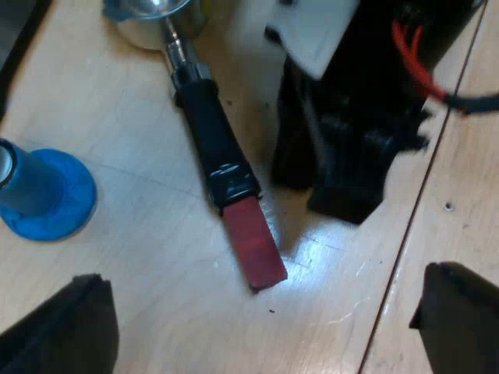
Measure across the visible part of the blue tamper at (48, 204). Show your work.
Real span: about 5.0 cm
Endpoints: (48, 149), (48, 241)
Span in the image = 241 - 149 = 92 px
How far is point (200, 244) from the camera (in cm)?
26.5
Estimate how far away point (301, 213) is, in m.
0.270
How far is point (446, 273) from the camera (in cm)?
10.7
